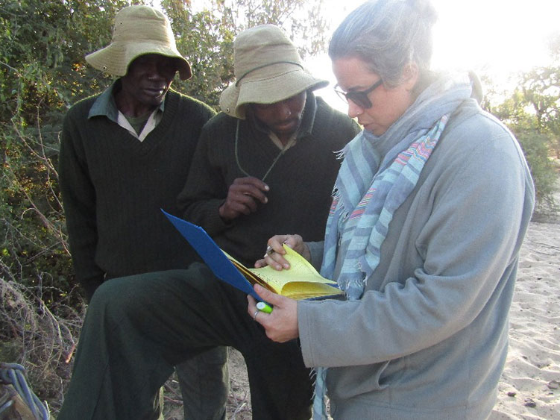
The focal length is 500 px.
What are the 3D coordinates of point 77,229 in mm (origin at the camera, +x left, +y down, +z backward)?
(983, 94, -2486)

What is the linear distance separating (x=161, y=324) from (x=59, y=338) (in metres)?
1.65

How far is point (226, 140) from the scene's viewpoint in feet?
6.65

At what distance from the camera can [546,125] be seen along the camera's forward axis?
1626 centimetres

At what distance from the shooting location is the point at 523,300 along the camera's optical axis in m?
5.12

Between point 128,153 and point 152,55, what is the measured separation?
45 cm

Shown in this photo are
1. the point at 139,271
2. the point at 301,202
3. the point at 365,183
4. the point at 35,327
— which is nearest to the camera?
the point at 365,183

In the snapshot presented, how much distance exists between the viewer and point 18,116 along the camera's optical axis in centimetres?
377

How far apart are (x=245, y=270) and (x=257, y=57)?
1.00 meters

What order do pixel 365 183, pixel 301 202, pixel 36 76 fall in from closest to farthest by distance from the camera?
pixel 365 183 → pixel 301 202 → pixel 36 76

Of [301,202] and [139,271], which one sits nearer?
[301,202]

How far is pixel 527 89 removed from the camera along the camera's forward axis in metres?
16.9

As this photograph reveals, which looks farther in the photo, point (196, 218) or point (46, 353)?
point (46, 353)

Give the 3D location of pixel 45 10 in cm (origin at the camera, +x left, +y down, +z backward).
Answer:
(191, -162, -417)

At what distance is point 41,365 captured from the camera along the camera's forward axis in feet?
9.75

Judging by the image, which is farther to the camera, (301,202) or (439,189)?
(301,202)

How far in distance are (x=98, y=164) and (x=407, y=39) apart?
5.19 feet

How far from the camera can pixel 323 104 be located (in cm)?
208

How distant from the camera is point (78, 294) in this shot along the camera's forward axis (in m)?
4.02

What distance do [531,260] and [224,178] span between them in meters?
5.67

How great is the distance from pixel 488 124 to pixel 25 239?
357 cm

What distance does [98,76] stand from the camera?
438 cm

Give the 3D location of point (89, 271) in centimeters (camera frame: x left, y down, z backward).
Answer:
(94, 31, -253)
